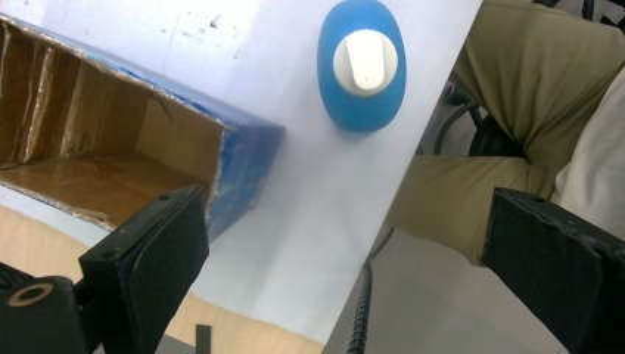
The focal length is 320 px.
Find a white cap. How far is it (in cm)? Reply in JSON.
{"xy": [366, 55], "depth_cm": 15.4}
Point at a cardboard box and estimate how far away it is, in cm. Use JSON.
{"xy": [115, 136], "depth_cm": 32.8}
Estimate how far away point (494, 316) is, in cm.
100.8
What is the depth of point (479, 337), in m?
1.020
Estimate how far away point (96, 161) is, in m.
0.299
